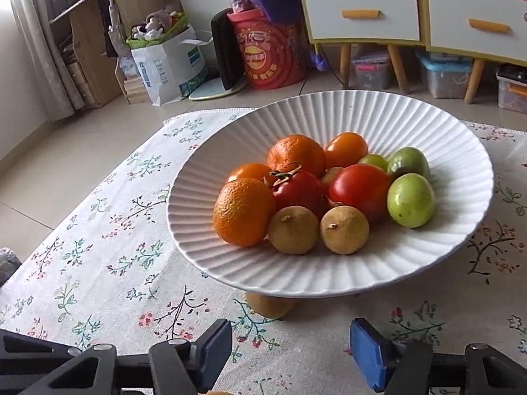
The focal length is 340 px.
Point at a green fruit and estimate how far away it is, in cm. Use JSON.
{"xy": [411, 197], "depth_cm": 16.1}
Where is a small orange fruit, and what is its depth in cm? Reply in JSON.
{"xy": [243, 211], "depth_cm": 16.9}
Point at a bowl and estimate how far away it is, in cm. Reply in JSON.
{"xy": [390, 120], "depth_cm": 24.7}
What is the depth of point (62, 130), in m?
1.654
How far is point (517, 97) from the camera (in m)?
0.816
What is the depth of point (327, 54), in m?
1.059
